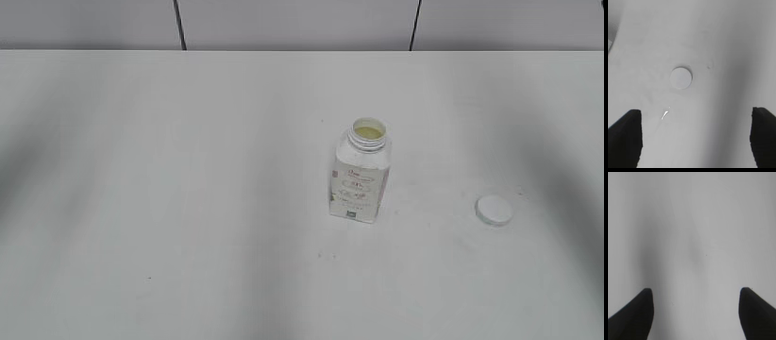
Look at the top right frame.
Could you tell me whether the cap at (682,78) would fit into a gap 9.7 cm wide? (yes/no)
Yes

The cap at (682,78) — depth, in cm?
39.0 cm

